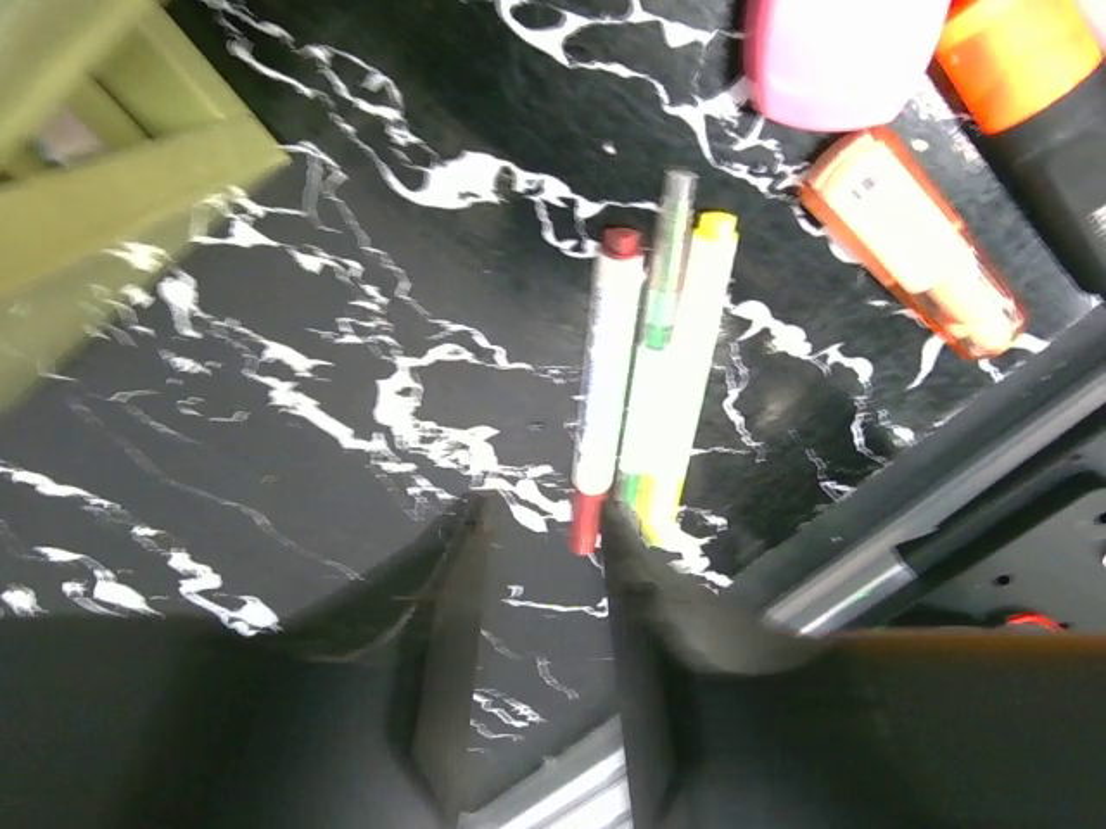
> From where this photo was taken, how far away is the dark red cap @ (x=584, y=505), in m?
Close to 0.25 m.
> What's the camera's distance to the red-capped marker @ (x=619, y=263), in m?
I'd estimate 0.20 m.
